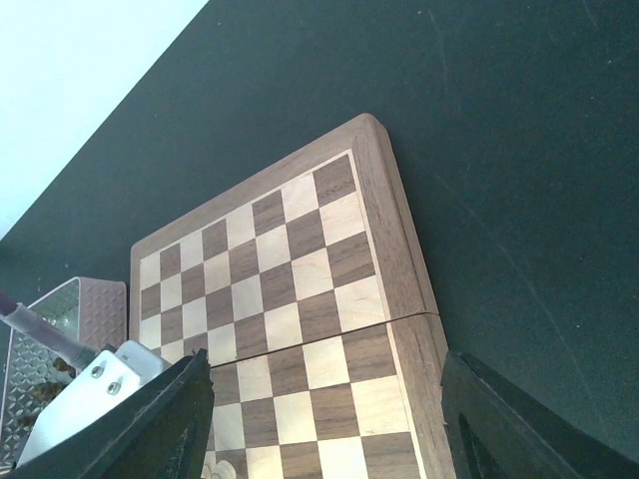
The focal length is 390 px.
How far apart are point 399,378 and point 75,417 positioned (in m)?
0.158

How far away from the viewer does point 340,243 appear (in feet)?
0.844

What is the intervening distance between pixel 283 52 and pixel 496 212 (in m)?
0.259

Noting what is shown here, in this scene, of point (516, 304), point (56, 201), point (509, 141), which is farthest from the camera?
point (56, 201)

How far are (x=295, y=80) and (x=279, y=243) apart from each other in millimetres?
163

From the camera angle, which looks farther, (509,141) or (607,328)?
(509,141)

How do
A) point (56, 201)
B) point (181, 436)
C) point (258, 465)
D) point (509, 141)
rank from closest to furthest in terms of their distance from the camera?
1. point (181, 436)
2. point (509, 141)
3. point (258, 465)
4. point (56, 201)

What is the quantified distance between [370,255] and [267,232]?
9.2 cm

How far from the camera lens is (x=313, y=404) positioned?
0.243 m

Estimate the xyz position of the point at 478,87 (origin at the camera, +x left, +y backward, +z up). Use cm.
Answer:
(-10.6, -25.3, 10.0)

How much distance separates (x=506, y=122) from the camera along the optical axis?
237 mm

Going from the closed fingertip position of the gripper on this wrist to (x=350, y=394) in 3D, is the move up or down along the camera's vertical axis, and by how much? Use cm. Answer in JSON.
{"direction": "down", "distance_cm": 5.7}

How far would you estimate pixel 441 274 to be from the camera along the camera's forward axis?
9.43 inches

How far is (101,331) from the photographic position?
1.309ft

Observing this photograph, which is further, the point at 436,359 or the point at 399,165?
the point at 399,165

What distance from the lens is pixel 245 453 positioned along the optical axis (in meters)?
0.265

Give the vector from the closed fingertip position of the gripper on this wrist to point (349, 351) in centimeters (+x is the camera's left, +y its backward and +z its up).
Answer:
(-1.8, -14.0, -3.4)

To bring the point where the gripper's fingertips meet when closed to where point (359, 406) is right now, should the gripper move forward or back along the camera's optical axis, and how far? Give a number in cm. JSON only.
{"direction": "forward", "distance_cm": 12.9}

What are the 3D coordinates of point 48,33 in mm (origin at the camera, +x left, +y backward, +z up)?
(343, -497, 267)

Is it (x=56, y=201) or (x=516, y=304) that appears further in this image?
(x=56, y=201)

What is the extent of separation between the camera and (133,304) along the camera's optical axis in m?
0.382

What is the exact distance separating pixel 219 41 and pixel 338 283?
347 millimetres

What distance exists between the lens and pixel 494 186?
0.233 m

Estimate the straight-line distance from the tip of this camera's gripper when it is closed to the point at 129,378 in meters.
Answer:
0.117

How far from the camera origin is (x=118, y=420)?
2.43 inches

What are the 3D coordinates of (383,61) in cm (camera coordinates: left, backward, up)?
(-5.3, -30.2, 13.9)

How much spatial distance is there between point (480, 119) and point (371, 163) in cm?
7.4
